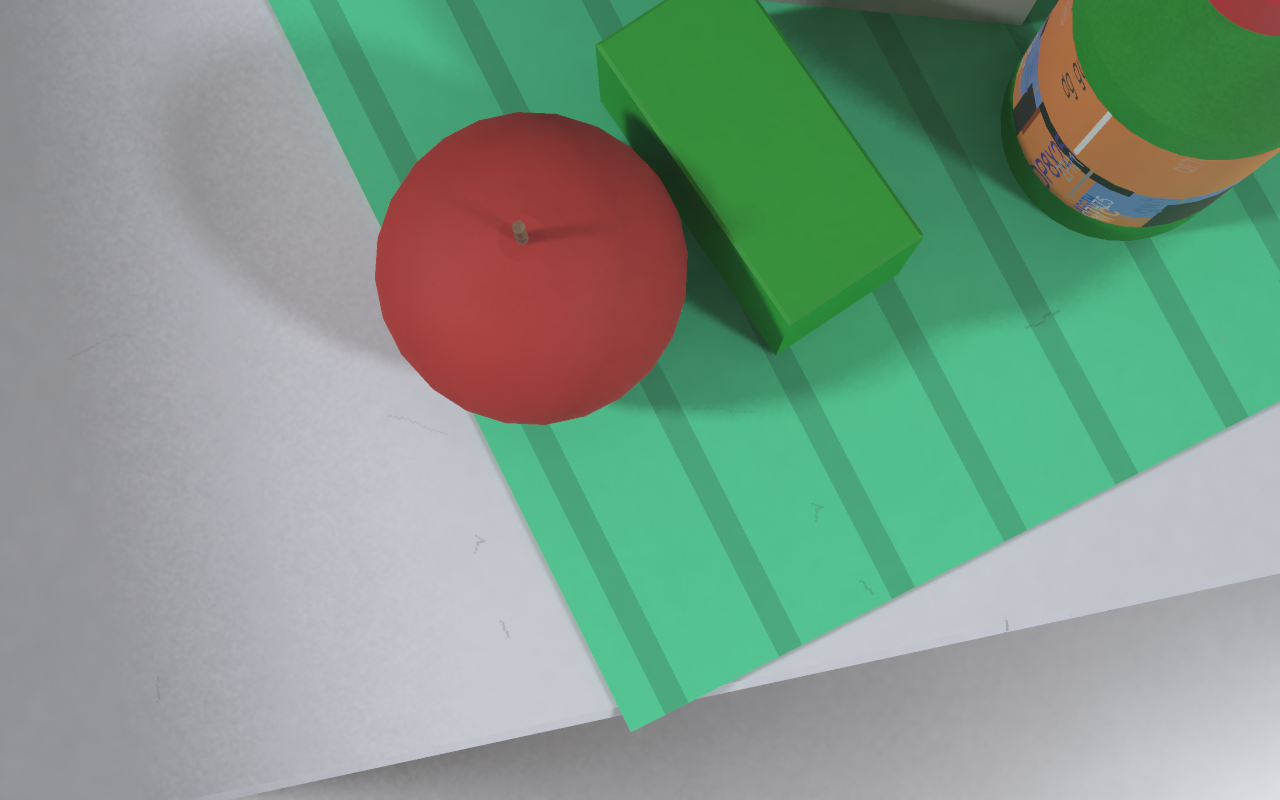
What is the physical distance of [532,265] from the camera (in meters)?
0.356

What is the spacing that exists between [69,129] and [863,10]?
18.8cm

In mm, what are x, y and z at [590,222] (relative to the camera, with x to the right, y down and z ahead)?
(-10, -35, 359)

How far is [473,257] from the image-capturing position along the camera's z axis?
358 millimetres

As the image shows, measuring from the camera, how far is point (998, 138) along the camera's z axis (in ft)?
1.383

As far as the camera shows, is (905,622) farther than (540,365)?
Yes

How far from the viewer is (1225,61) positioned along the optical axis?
321mm

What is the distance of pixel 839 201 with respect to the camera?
0.377 m

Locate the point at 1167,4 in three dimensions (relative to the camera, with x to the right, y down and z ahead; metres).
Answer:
(0.094, -0.070, 0.322)

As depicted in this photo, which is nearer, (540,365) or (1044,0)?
(540,365)

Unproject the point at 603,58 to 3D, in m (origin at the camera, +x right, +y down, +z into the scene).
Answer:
(-0.008, -0.072, 0.383)

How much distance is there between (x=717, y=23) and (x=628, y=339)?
0.071 metres

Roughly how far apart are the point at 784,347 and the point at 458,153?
9.0cm

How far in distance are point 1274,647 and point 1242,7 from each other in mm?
837

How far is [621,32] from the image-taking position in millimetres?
381

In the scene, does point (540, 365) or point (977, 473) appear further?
point (977, 473)

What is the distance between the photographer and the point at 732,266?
394mm

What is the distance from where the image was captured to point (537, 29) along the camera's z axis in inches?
16.76

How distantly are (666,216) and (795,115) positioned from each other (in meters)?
0.035

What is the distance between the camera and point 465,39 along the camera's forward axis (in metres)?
0.425

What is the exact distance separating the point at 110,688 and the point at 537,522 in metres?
0.103
